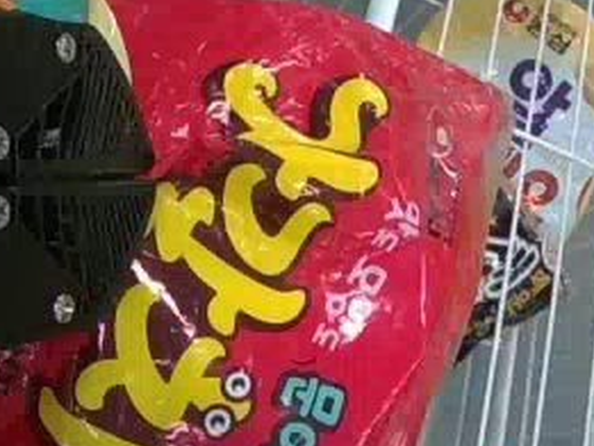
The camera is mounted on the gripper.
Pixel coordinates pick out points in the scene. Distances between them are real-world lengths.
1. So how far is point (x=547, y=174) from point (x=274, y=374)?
442 millimeters
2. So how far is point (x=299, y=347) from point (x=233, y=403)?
15 millimeters
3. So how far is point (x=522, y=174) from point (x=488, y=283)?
71 millimeters
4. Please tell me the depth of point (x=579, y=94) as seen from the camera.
545 millimeters
